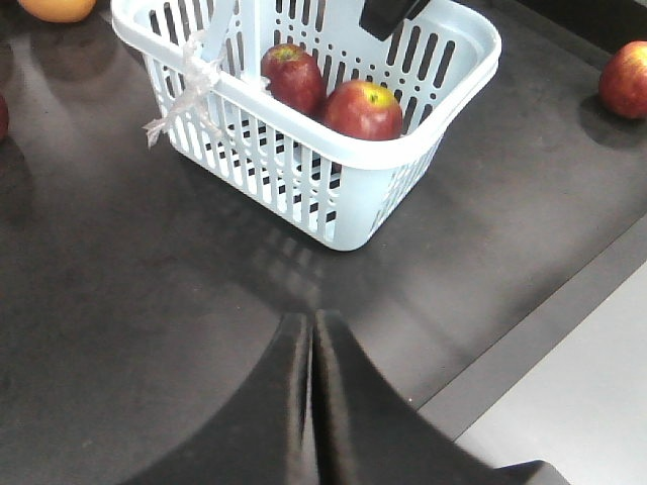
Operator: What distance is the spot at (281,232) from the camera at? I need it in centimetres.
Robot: about 44.6 centimetres
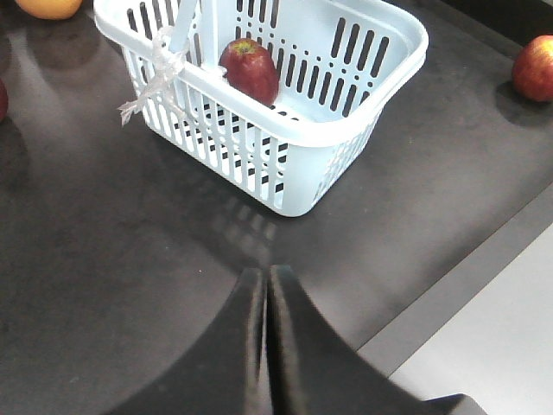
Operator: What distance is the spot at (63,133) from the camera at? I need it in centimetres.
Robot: about 48.8 centimetres
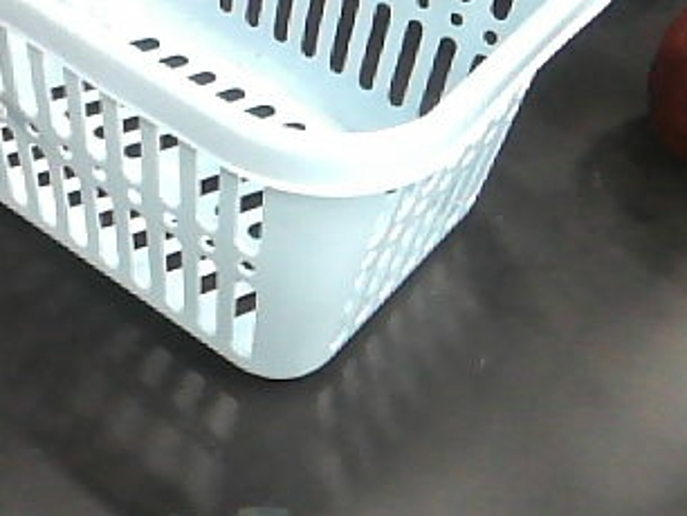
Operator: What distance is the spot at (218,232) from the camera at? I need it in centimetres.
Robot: about 36.1 centimetres
